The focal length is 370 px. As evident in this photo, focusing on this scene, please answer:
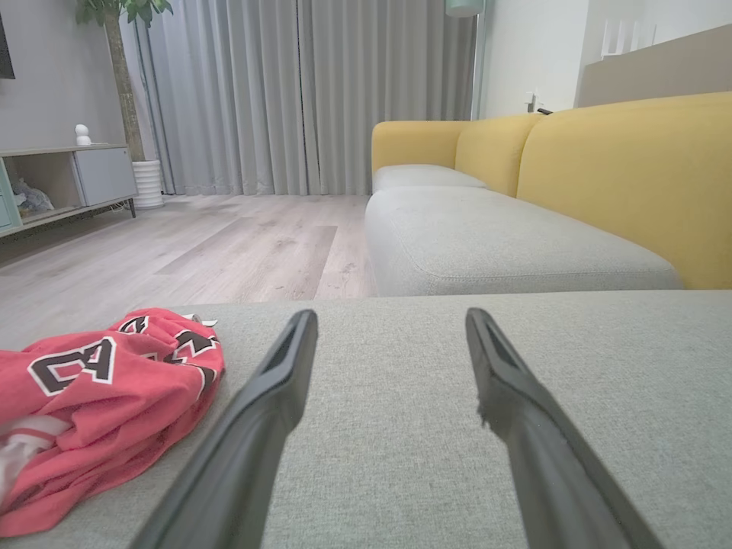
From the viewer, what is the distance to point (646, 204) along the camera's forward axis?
0.857 meters

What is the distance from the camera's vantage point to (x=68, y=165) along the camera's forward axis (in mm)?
2183

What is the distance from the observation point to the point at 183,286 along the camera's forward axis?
5.000ft

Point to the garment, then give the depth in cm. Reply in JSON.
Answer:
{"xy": [68, 397], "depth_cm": 19.6}

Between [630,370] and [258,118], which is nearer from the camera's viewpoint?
[630,370]

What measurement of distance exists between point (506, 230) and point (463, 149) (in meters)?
1.892

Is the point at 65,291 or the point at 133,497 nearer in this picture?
the point at 133,497

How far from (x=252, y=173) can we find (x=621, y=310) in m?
3.686

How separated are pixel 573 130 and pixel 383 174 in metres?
1.281

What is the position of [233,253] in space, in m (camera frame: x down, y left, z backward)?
(-0.104, 0.660, -1.916)

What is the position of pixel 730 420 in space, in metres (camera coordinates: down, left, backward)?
(0.104, -0.260, -0.236)

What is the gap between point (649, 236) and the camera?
84.5cm

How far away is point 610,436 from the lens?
0.753 ft

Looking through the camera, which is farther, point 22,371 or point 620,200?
point 620,200

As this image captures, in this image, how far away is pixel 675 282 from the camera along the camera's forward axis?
28.04 inches

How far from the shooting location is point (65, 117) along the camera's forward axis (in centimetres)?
254.6

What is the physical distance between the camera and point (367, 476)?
0.698ft

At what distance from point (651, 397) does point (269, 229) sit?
2298 mm
